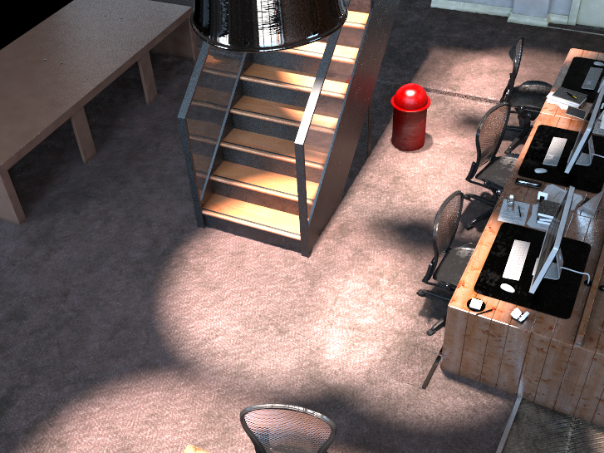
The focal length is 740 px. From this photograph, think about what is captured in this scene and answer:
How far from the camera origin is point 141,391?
5.80 meters

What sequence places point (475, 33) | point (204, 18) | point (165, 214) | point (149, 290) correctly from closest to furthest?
point (204, 18) < point (149, 290) < point (165, 214) < point (475, 33)

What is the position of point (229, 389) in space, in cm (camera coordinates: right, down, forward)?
(-57, 128, 578)

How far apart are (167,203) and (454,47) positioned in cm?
450

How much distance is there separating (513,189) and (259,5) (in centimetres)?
484

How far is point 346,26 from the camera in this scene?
638cm

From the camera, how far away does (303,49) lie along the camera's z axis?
709cm

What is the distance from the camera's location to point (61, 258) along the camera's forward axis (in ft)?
23.0

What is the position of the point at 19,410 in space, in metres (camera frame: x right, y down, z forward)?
(-2.22, 1.44, 5.71)

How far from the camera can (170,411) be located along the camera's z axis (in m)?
5.65

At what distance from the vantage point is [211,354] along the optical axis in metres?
6.05

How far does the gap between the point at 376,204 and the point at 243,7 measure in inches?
220

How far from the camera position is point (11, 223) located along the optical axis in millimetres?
7434

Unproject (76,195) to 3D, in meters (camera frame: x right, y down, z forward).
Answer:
(-2.40, -0.33, 7.72)

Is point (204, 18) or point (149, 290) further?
point (149, 290)

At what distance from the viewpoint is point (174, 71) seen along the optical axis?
9599mm

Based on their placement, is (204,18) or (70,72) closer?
(204,18)

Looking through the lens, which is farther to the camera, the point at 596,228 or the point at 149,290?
the point at 149,290

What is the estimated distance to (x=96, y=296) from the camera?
21.7 ft

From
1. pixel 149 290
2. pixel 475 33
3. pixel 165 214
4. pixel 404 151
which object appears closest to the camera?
pixel 149 290

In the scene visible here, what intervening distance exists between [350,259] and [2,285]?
3239mm

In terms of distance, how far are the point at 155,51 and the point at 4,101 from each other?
8.94 ft

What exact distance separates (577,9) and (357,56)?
177 inches
